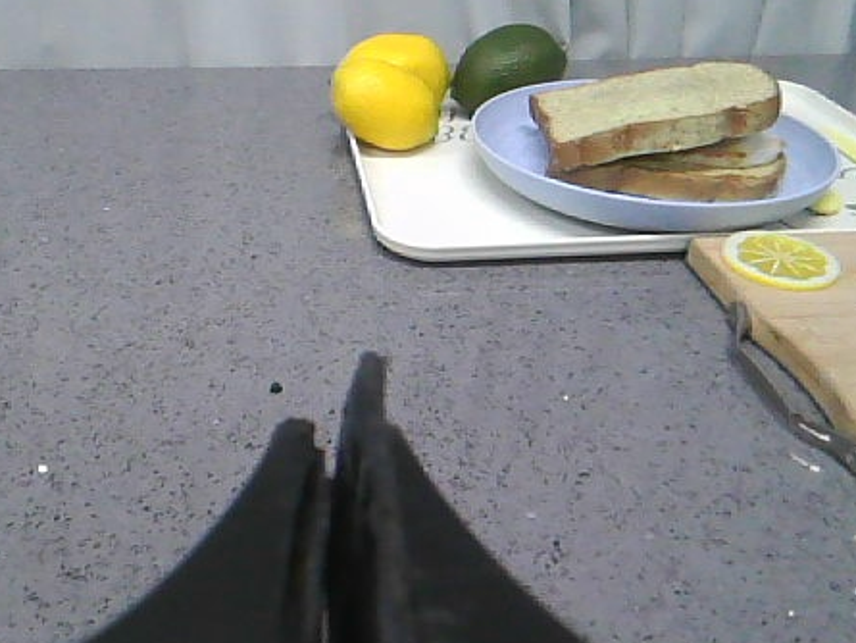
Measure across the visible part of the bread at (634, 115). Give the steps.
True size ~ 14.0 cm
Endpoints: (543, 134), (778, 86)
Size in pixels = sqrt((778 - 543)**2 + (134 - 86)**2) = 240 px
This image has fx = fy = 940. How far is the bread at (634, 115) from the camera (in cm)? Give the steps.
Depth = focal length * true size / size in pixels = 940 * 14.0 / 240 = 54.8 cm
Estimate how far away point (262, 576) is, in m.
0.081
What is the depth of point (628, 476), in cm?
37.9
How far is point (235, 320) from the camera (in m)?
0.476
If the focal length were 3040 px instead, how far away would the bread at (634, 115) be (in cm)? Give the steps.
Depth = focal length * true size / size in pixels = 3040 * 14.0 / 240 = 177.3 cm
